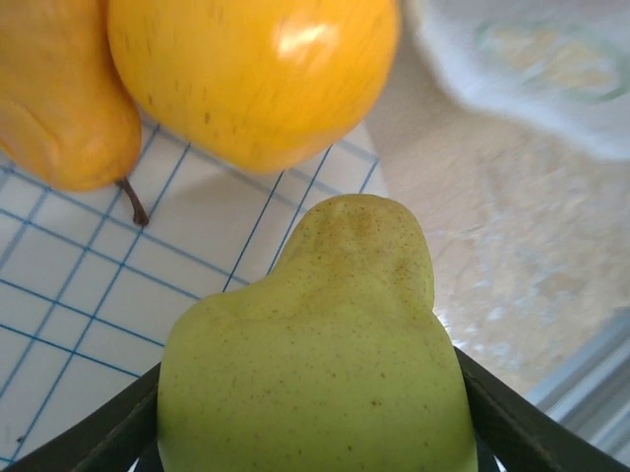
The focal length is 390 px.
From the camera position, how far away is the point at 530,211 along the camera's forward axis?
0.199 metres

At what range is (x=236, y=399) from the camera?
0.217ft

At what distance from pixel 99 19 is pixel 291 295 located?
81 millimetres

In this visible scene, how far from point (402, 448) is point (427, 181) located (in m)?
0.136

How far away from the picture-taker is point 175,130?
101 mm

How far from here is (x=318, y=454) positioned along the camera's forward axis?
0.063 m

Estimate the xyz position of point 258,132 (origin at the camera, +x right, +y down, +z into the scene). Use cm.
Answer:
(-1.3, -2.5, 9.4)

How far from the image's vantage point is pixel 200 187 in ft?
0.466

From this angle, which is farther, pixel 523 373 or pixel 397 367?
pixel 523 373

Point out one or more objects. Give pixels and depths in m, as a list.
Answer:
- orange pear [59, 98]: 0.093 m
- green pear [325, 355]: 0.070 m
- glossy orange fruit [257, 69]: 0.083 m

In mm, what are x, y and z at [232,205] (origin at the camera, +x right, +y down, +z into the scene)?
(-30, -11, 146)

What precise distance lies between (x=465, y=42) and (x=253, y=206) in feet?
0.461

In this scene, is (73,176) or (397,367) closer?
(397,367)

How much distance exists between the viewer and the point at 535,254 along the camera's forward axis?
0.199 m

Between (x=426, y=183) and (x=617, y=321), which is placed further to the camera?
(x=617, y=321)

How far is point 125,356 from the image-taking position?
0.426 ft

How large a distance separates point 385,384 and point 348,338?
1.0 cm

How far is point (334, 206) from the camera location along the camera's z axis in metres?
0.100
